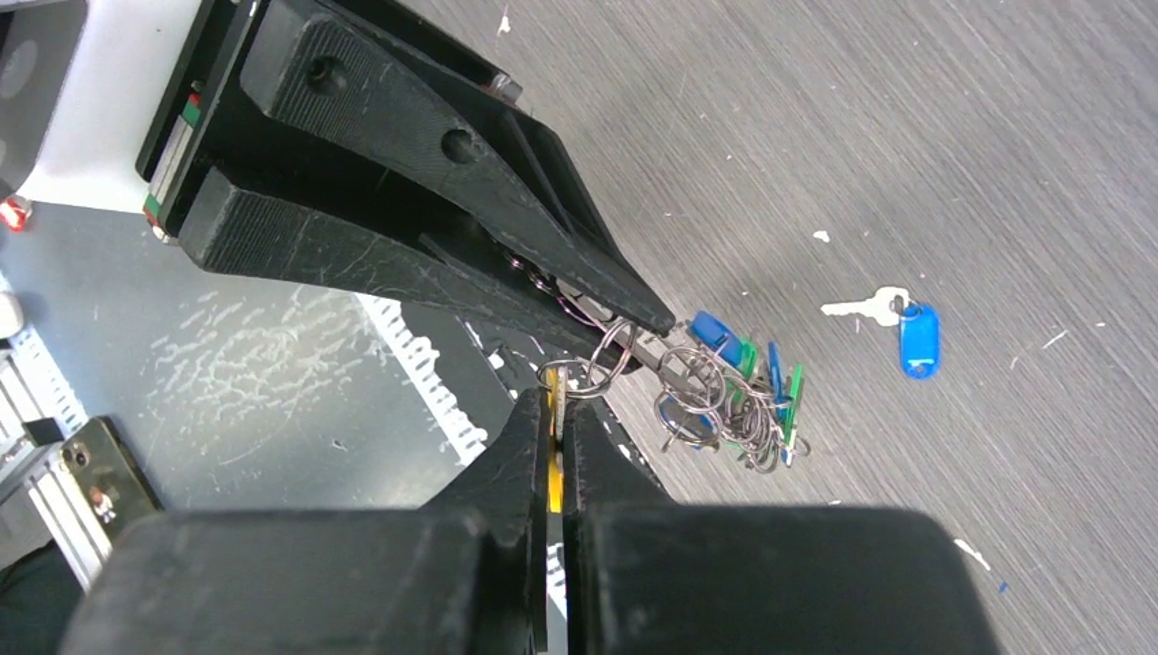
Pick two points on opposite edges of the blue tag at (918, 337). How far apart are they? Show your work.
Real size ≈ 4.9 cm
Edges: (917, 304), (921, 378)
Apparent size = √((921 − 917)² + (378 − 304)²) = 74 px
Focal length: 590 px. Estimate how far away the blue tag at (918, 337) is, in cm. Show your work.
Distance from the camera = focal length × real size ÷ apparent size = 590 × 4.9 ÷ 74 = 39.1 cm
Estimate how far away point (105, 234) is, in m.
0.566
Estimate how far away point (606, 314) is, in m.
0.178
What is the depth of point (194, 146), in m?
0.120
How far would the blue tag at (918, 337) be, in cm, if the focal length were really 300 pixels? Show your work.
Distance from the camera = focal length × real size ÷ apparent size = 300 × 4.9 ÷ 74 = 19.9 cm
